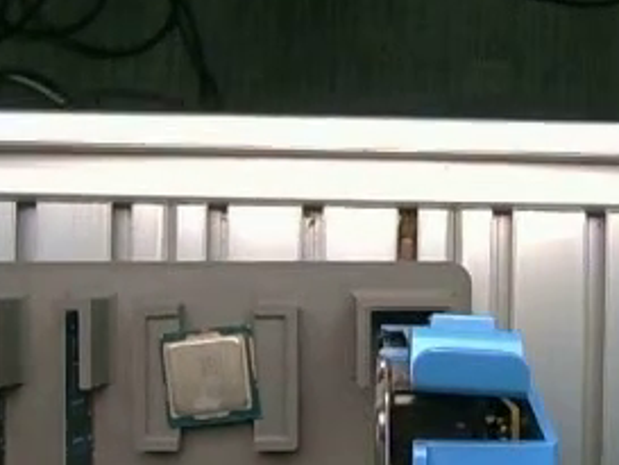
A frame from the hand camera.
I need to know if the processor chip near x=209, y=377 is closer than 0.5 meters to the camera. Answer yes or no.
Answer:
yes
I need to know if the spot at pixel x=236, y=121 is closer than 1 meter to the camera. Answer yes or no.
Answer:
yes
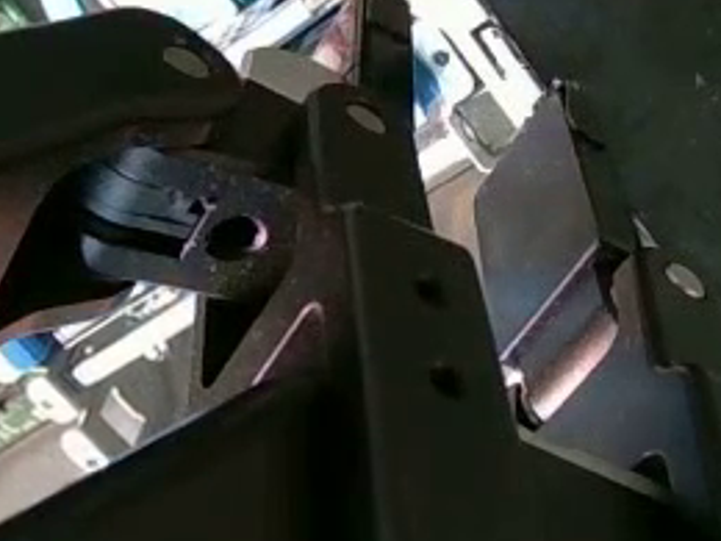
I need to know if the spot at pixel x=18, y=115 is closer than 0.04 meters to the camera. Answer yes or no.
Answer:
no
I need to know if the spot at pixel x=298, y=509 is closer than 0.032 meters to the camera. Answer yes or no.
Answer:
no
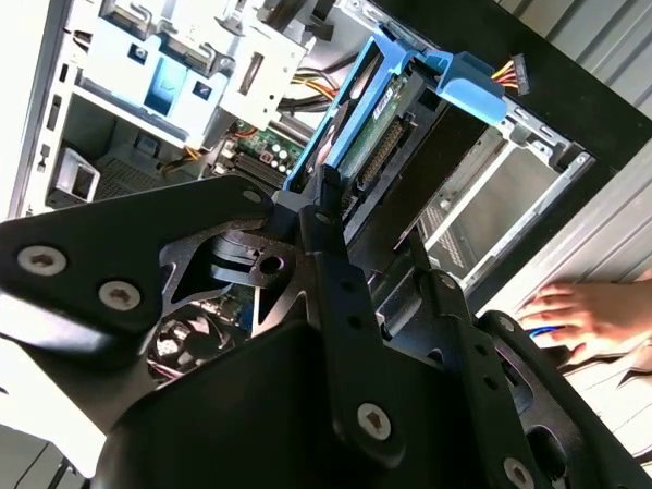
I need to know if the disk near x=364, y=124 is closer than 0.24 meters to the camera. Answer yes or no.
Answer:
yes
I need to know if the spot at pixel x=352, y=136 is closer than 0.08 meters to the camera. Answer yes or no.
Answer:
no
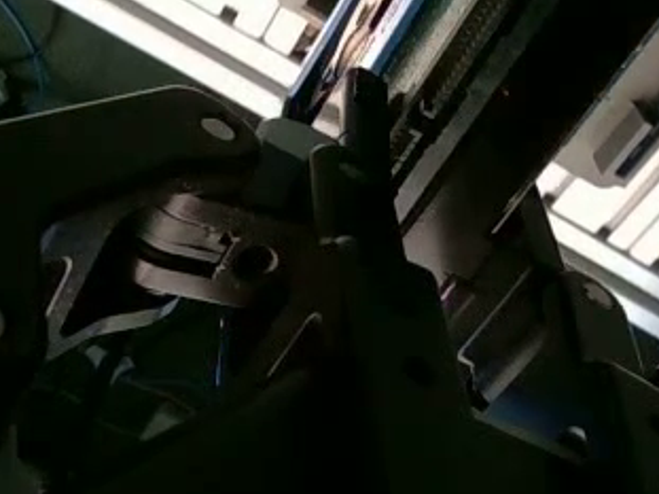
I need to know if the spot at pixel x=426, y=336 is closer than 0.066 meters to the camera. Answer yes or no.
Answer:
no
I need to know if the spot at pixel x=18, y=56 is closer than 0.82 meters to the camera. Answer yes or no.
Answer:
no
